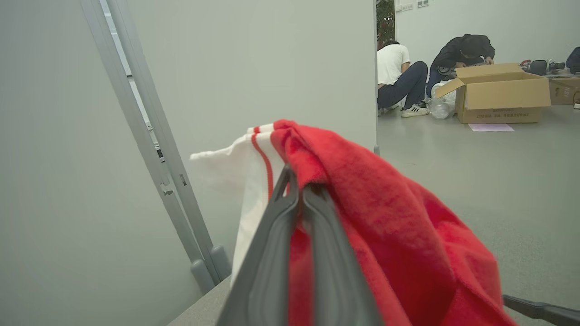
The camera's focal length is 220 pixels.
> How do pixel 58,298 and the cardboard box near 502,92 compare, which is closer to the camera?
pixel 58,298
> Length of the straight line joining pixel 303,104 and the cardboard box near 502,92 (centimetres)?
215.7cm
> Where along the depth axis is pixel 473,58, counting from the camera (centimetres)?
244.8cm
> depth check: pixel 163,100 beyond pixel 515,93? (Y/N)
N
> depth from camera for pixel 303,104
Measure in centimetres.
83.3cm
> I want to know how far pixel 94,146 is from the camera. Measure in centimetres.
43.7cm
